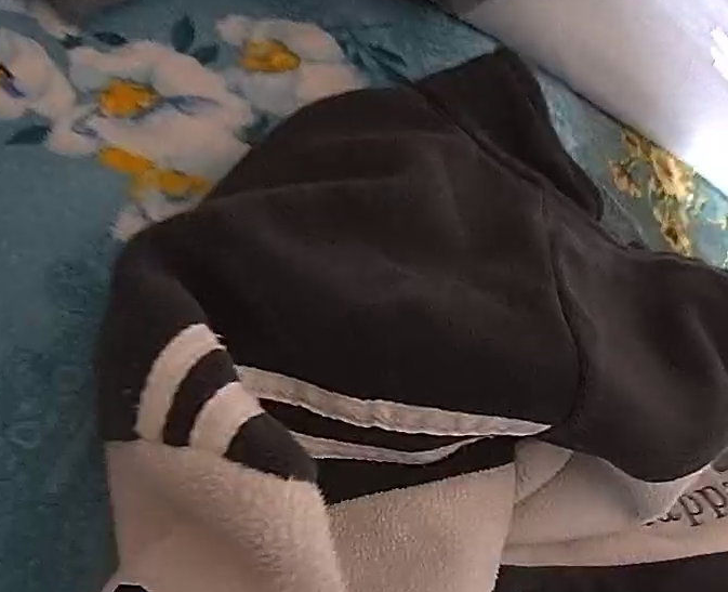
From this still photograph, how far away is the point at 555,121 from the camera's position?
40.1 cm

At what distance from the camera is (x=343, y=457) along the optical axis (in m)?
0.205

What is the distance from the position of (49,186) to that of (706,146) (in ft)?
1.487

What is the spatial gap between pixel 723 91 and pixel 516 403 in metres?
0.467

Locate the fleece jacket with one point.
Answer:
(421,307)

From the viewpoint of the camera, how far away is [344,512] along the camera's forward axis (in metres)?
0.198

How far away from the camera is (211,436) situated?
0.518 feet

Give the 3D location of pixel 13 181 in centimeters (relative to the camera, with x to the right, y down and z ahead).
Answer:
(-12.7, -4.7, 22.0)

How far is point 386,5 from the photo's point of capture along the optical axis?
37.0cm

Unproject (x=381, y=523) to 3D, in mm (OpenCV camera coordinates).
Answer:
(6, 70, 199)

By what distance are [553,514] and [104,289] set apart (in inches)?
7.48

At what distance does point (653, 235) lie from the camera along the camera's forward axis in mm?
418

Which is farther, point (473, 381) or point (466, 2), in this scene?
point (466, 2)

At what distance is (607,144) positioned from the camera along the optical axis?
1.391 ft

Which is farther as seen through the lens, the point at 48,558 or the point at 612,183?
the point at 612,183

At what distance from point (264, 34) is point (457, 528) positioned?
0.244 m

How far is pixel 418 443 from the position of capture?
209mm

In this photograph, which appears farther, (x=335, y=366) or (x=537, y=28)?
(x=537, y=28)
